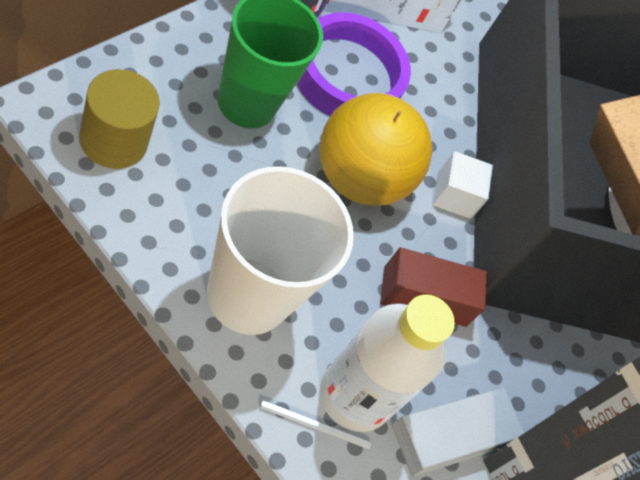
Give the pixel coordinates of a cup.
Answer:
(257, 76)

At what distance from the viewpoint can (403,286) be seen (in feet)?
2.360

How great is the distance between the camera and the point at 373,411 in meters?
0.658

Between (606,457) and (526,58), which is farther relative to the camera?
(526,58)

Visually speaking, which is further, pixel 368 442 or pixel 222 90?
pixel 222 90

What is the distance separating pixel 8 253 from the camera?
1.565 meters

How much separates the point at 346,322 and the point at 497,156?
0.603ft

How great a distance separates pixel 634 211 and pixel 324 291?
0.744 ft

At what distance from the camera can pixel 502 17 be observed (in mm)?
861

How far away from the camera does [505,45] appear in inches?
32.98

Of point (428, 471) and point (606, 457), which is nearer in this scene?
point (606, 457)

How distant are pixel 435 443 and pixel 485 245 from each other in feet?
0.550

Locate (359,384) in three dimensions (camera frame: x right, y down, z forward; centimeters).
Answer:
(2.5, 9.1, 64.1)

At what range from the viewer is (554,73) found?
2.433 ft

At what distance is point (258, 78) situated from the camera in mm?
721

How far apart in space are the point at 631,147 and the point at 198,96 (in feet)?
1.059

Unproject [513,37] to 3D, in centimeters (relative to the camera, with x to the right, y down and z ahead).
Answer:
(15.6, -16.4, 82.4)

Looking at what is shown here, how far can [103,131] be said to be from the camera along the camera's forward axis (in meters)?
0.694

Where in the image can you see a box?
[436, 281]
